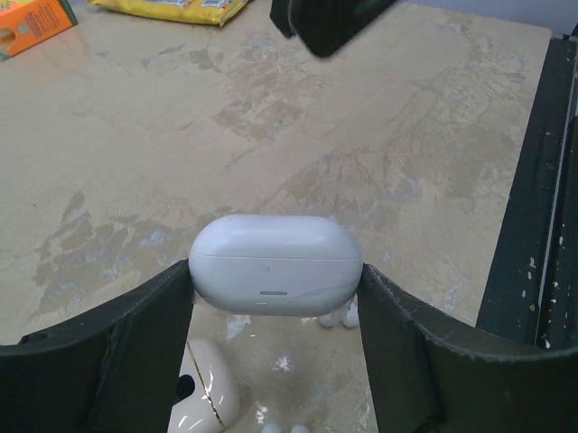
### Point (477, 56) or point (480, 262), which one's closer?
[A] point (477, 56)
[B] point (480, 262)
B

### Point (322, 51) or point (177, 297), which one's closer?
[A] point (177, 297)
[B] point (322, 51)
B

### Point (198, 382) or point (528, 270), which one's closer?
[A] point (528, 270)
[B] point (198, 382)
B

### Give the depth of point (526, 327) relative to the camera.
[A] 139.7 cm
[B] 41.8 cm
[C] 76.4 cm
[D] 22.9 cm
D

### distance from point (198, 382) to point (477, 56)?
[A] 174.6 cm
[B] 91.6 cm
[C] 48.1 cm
C

